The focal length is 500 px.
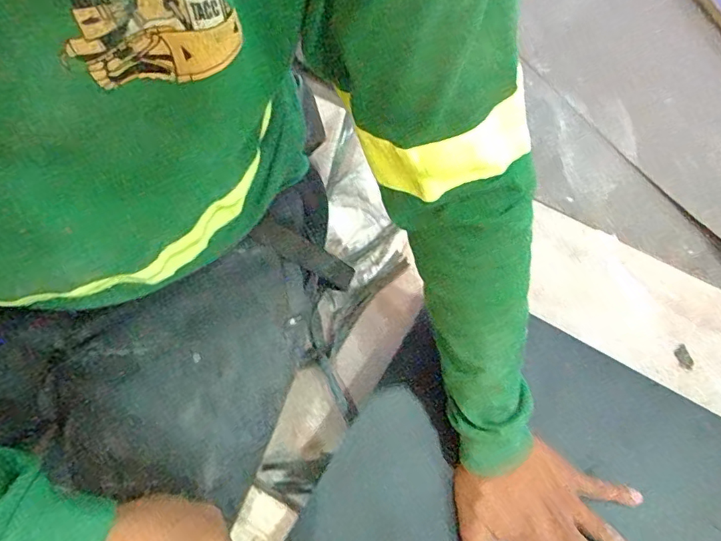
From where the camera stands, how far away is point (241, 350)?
17.17 inches

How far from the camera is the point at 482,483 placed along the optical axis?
44.5 centimetres

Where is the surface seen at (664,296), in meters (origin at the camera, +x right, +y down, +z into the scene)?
(0.359, 0.030, 0.566)

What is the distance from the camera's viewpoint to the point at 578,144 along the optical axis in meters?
0.630

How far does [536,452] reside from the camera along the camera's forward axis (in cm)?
47.0

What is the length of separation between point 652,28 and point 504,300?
1.888ft

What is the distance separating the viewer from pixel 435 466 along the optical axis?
1.630 feet

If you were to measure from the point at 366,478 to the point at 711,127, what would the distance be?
2.017 ft

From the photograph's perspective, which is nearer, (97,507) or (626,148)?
(97,507)

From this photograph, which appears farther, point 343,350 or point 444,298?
point 343,350

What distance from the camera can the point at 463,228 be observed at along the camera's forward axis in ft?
1.112

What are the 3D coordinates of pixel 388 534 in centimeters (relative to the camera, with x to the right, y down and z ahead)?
(2.7, 25.3, 48.1)

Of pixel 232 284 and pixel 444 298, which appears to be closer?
pixel 444 298

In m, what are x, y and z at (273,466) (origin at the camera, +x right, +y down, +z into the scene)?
(-0.091, 0.206, 0.540)

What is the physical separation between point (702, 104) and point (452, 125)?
56.0 centimetres

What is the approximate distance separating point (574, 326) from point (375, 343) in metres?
0.241

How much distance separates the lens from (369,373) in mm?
566

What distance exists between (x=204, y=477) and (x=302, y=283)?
17.8 cm

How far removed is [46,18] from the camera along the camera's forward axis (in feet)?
0.590

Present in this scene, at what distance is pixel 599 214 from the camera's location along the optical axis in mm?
603

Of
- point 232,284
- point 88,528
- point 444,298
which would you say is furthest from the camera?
point 232,284

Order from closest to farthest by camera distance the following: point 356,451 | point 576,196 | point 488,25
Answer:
point 488,25
point 356,451
point 576,196

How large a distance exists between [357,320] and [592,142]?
381 millimetres
